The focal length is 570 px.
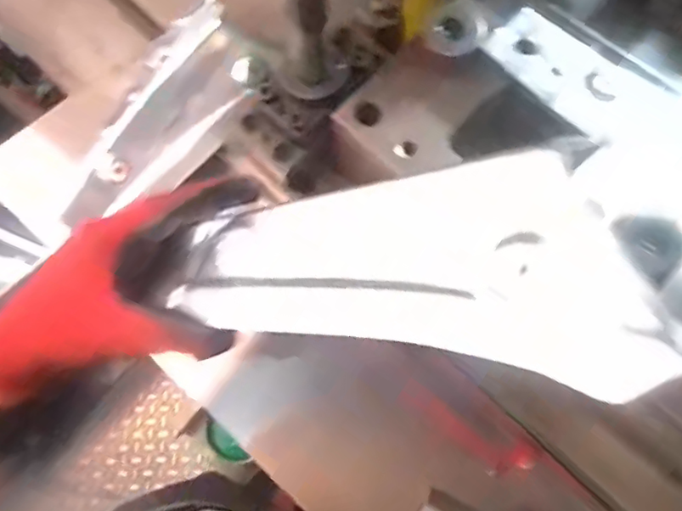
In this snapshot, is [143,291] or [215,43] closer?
[143,291]

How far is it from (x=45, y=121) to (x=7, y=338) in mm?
458

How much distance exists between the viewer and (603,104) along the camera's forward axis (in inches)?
16.50

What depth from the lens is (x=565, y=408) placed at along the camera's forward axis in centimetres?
49.2

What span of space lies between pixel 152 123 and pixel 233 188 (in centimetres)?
33.2

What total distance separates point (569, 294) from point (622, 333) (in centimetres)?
2.5

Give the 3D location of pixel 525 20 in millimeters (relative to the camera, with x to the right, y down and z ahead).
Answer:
(145, -184, 437)

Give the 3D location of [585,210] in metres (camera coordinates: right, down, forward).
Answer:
(0.105, -0.020, 0.238)

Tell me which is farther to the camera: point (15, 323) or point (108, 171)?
point (108, 171)

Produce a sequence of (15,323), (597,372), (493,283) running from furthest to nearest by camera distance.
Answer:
(15,323)
(493,283)
(597,372)

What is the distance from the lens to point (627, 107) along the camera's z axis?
16.63 inches

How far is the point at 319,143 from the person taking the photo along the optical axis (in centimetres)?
48.9

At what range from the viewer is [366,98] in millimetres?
428

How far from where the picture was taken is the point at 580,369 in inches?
8.70

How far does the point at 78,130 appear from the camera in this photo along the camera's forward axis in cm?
72.8

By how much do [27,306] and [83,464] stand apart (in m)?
0.553

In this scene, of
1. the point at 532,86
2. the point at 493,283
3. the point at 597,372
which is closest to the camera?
the point at 597,372

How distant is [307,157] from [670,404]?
0.353 m

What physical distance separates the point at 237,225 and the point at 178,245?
0.130 feet

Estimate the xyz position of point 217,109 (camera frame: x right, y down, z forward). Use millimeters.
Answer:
(-135, -161, 633)

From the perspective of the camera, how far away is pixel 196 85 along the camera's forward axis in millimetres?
628

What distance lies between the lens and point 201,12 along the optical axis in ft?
2.092

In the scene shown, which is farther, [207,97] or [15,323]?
[207,97]
